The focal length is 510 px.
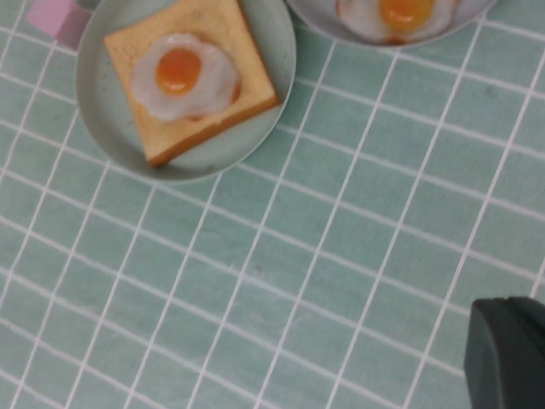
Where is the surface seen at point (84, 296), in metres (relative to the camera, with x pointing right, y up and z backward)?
(-0.155, -0.076, -0.437)

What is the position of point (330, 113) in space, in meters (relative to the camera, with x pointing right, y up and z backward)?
(0.044, 0.069, -0.392)

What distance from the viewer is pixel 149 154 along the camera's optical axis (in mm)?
411

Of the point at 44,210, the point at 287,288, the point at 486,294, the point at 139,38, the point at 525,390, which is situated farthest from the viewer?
the point at 44,210

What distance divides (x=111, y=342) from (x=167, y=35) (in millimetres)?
249

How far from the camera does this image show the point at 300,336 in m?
0.38

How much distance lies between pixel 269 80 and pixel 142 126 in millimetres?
109

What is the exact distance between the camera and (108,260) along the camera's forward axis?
434mm

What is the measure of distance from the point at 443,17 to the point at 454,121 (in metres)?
0.07

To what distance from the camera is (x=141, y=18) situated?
447 mm

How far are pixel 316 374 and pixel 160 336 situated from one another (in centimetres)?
12.8

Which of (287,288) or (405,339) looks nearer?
(405,339)

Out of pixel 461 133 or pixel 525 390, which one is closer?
pixel 525 390

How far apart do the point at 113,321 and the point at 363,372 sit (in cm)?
20.5

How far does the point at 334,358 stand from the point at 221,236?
127 mm

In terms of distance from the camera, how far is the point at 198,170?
1.363 feet

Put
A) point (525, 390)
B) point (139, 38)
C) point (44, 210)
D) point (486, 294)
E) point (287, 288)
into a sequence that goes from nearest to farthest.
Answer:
1. point (525, 390)
2. point (486, 294)
3. point (287, 288)
4. point (139, 38)
5. point (44, 210)

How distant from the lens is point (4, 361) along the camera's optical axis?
1.485 feet

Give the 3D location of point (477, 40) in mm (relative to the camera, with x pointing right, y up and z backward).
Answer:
(147, 118, -365)

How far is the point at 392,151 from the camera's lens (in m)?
0.37

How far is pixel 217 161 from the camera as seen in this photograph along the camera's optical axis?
1.352ft

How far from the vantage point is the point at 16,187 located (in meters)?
0.47

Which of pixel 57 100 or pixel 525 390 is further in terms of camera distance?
pixel 57 100
